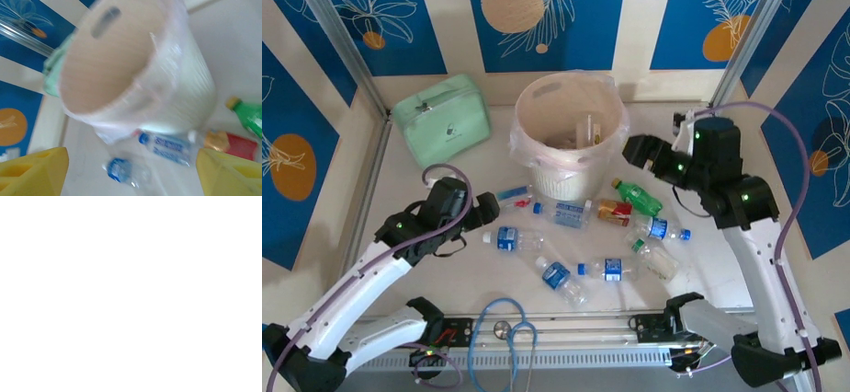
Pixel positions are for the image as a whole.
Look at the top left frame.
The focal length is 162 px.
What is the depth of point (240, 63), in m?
0.398
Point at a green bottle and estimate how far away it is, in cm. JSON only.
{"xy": [250, 116], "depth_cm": 30.5}
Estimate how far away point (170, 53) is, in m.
0.179
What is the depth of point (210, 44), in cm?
46.5
